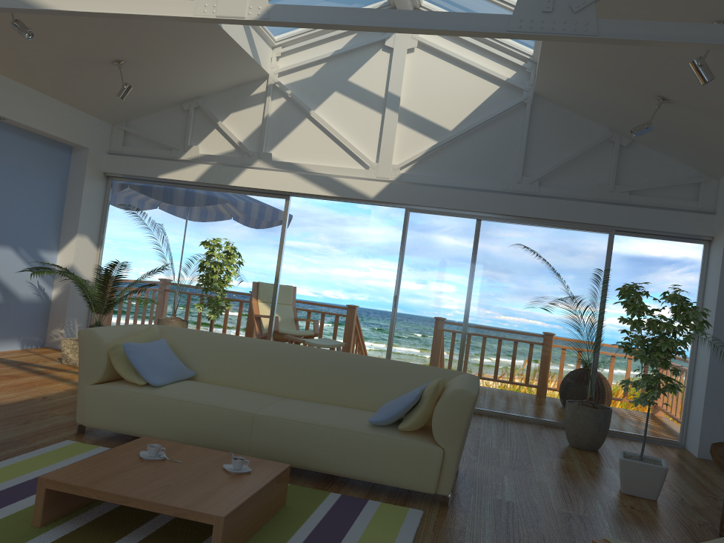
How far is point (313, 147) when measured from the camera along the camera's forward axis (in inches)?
277

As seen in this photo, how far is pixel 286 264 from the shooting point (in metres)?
13.4

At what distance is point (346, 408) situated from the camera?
4.10 metres

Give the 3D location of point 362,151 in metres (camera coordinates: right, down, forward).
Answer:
(0.00, -1.27, 6.94)

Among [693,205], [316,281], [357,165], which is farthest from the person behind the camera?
[316,281]

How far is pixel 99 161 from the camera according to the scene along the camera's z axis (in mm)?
7359

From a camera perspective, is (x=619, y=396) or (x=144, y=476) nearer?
(x=144, y=476)

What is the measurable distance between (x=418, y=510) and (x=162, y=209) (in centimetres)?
513

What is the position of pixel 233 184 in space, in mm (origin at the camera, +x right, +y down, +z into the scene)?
(-1393, -945, 7113)

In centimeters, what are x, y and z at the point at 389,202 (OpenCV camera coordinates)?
(28, -71, 678)

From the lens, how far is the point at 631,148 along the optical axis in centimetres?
638

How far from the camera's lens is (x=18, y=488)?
2997 millimetres

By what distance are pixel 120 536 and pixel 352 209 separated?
36.6ft

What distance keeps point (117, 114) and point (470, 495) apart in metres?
5.65

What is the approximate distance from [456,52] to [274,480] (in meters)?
5.14

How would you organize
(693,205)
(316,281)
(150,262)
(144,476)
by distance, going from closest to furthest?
(144,476), (693,205), (150,262), (316,281)

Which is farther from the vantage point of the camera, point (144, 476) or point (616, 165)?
point (616, 165)

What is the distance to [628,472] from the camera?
4244 millimetres

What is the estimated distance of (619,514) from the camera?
382cm

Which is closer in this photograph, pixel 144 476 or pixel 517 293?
pixel 144 476

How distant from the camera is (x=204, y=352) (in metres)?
4.53

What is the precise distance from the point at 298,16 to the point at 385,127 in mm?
3987

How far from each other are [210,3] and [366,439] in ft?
7.64
